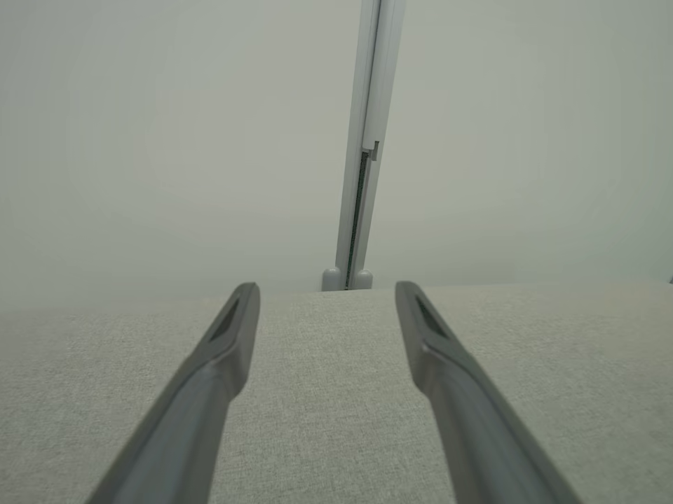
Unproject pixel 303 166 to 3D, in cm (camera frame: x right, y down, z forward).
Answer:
(-6.0, -15.5, 63.6)

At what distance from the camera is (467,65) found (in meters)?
0.61

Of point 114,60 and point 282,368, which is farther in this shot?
point 114,60

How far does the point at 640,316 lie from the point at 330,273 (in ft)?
1.68

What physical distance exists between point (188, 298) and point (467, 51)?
69.0cm

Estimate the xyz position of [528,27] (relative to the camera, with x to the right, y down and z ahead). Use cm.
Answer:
(33.3, -39.1, 59.9)

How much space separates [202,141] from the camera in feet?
1.90

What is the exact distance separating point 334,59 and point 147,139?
1.083 ft

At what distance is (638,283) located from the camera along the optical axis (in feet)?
1.72

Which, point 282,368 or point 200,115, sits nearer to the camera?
point 282,368

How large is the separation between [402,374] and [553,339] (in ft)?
0.58

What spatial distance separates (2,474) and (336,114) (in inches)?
23.55

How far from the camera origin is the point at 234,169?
0.61m

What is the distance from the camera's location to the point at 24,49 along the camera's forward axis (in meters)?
0.47

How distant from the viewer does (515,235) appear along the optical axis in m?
0.79

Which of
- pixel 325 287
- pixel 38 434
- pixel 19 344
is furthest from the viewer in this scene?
pixel 325 287

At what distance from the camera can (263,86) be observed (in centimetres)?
56.5

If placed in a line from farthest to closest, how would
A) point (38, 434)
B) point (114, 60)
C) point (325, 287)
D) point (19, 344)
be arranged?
point (325, 287) > point (114, 60) > point (19, 344) > point (38, 434)

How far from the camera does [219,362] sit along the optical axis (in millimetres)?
74

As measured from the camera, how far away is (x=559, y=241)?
82.8 centimetres

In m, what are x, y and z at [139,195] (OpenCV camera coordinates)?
(-0.340, -0.097, 0.588)

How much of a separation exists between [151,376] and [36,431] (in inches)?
2.88

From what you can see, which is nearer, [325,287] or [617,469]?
[617,469]
